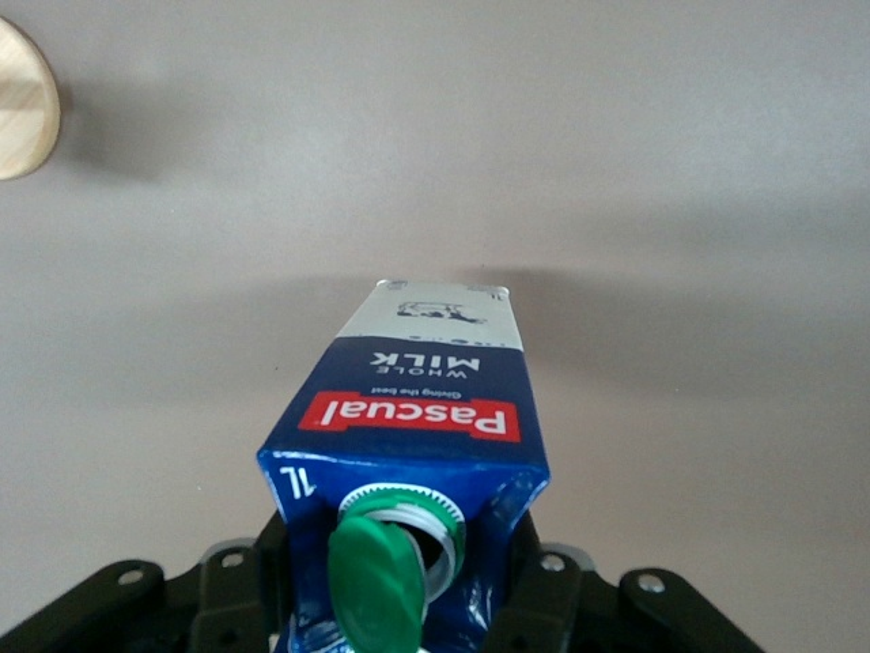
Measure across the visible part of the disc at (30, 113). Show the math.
Real span ~ 10.3 cm
Endpoints: (30, 38), (30, 172)
Span in the image = 172 - 38 = 134 px
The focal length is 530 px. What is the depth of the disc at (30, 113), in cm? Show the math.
Distance = focal length * real span / span in the image = 530 * 10.3 / 134 = 40.7 cm
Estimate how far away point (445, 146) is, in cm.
42.0
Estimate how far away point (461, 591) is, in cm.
13.0
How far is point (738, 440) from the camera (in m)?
0.46
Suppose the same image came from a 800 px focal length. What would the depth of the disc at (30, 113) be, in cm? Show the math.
Distance = focal length * real span / span in the image = 800 * 10.3 / 134 = 61.5 cm
